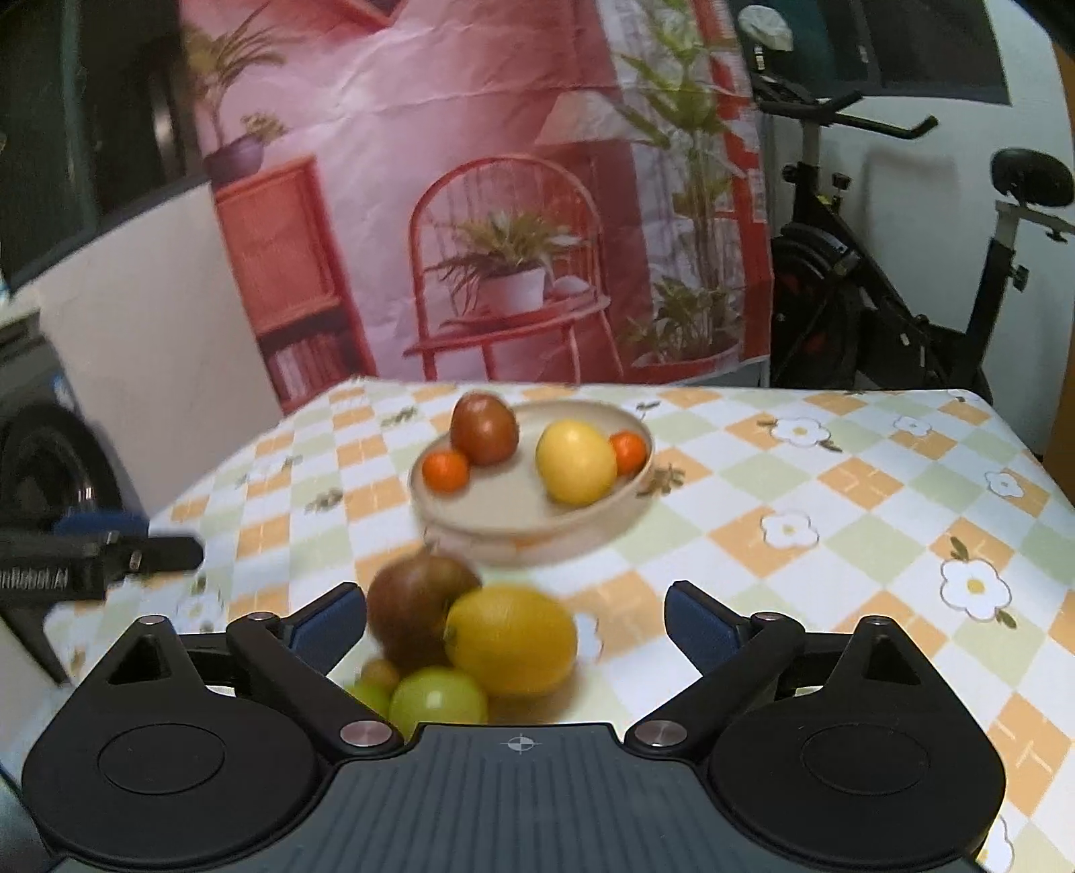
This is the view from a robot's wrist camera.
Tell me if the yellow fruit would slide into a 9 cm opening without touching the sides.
yep
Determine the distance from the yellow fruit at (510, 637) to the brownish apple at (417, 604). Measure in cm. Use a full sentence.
The straight-line distance between the yellow fruit and the brownish apple is 5.6 cm.
